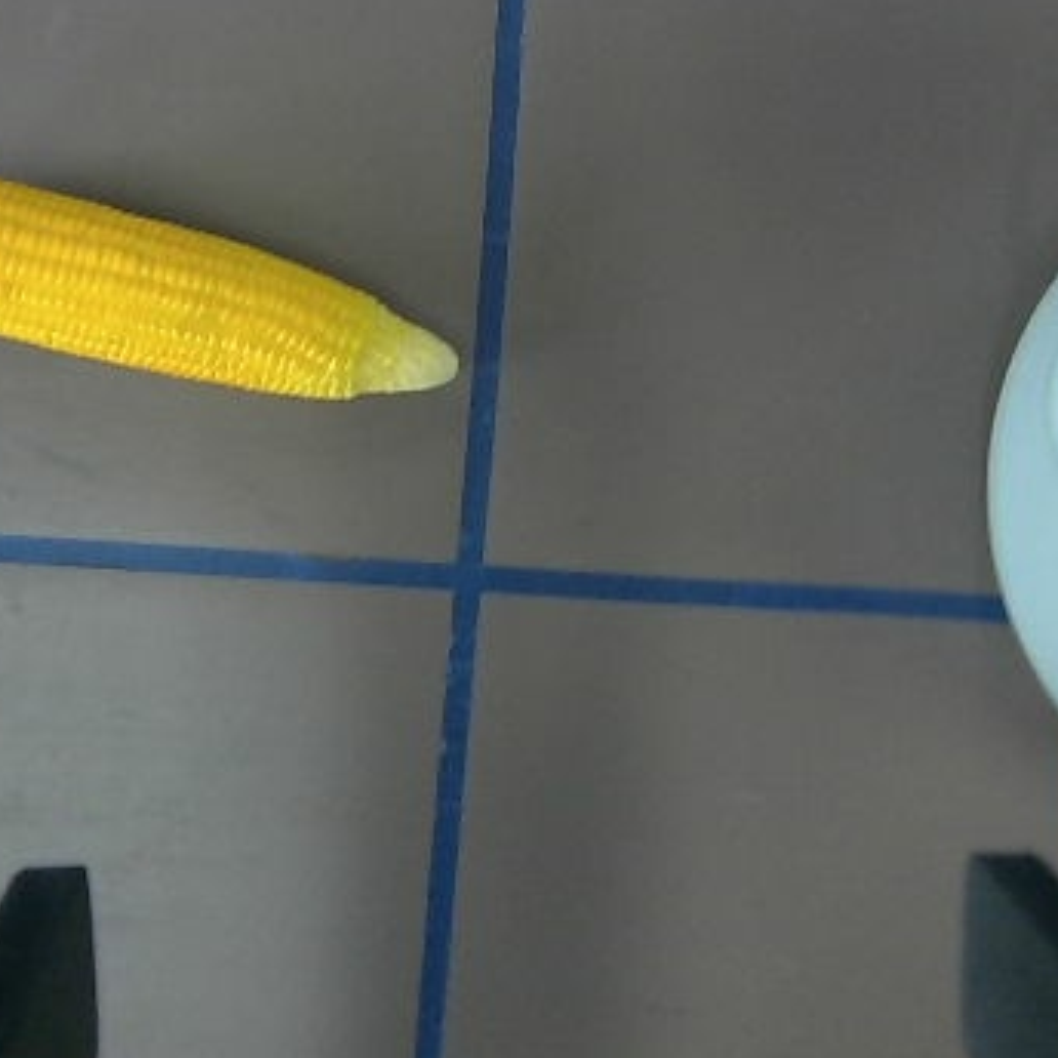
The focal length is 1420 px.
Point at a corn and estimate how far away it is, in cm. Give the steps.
Pixel: (16, 262)
Opposite edges: (164, 374), (199, 234)
Size in the image = √((199 − 164)² + (374 − 234)²) = 144 px
Actual size ≈ 4.9 cm
Depth = focal length × actual size ÷ size in the image = 1420 × 4.9 ÷ 144 = 48.3 cm
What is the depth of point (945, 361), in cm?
52.1
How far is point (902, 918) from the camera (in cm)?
52.4
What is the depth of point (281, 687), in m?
0.51
